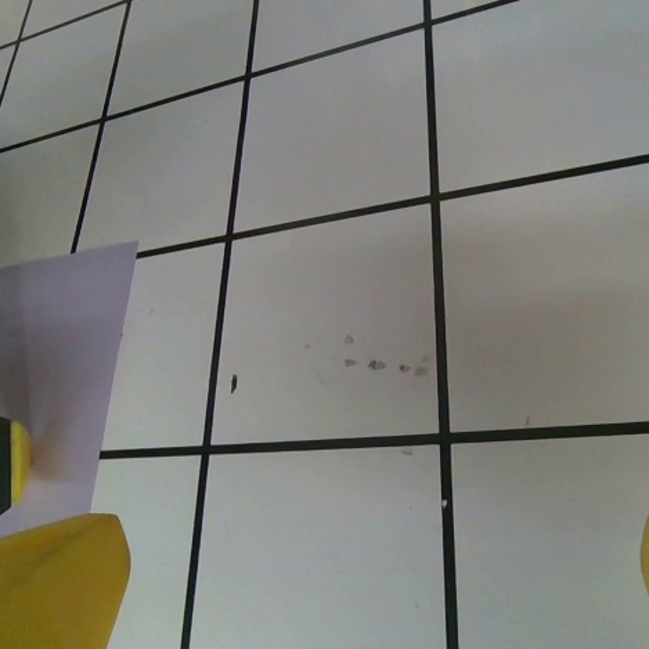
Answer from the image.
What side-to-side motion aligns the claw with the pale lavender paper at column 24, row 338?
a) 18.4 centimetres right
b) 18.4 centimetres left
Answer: b)
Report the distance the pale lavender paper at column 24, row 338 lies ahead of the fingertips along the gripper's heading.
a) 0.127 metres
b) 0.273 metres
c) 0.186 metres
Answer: c)
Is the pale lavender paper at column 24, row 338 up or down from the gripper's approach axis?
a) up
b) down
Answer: b)
